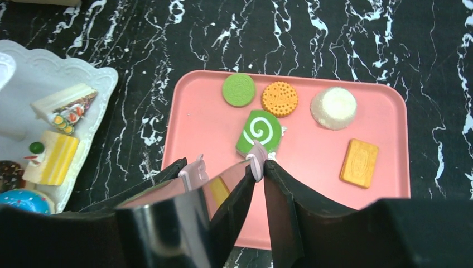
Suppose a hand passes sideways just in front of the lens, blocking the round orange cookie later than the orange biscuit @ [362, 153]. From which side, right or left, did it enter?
Right
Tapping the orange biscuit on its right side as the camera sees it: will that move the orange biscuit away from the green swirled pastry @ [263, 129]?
No
